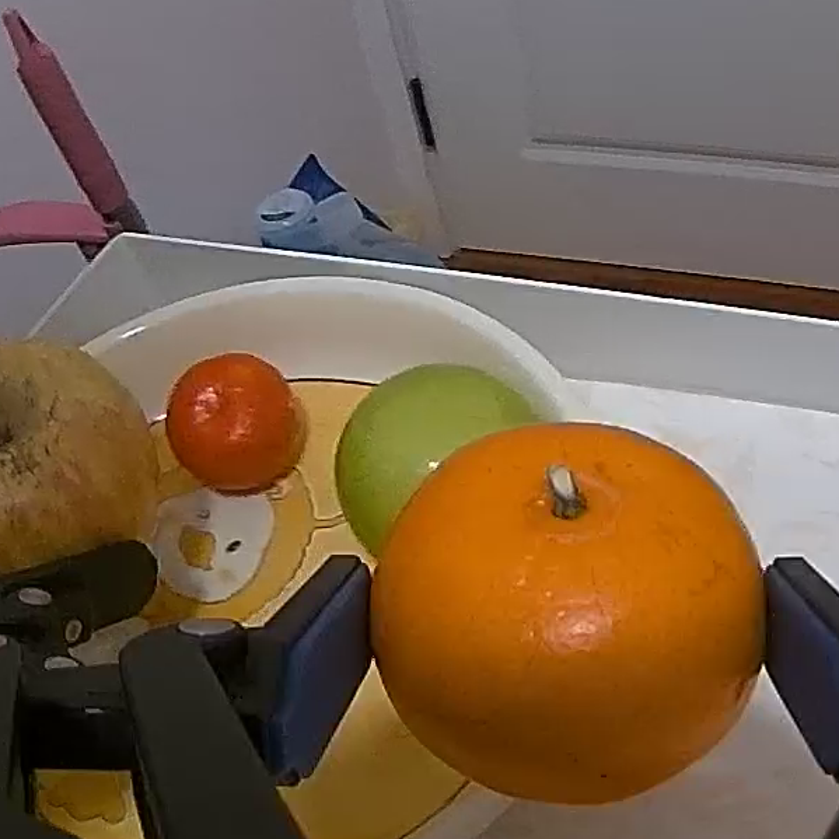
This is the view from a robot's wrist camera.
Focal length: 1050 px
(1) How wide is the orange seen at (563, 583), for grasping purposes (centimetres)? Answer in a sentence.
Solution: The estimated width of the orange seen at (563, 583) is 4.9 cm.
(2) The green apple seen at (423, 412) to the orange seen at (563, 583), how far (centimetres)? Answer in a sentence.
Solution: The actual distance between the green apple seen at (423, 412) and the orange seen at (563, 583) is close to 12.9 cm.
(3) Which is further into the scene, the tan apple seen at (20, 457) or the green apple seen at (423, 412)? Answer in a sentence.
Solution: Checking the tan apple seen at (20, 457) against the green apple seen at (423, 412), the farther from the camera turns out to be the green apple.
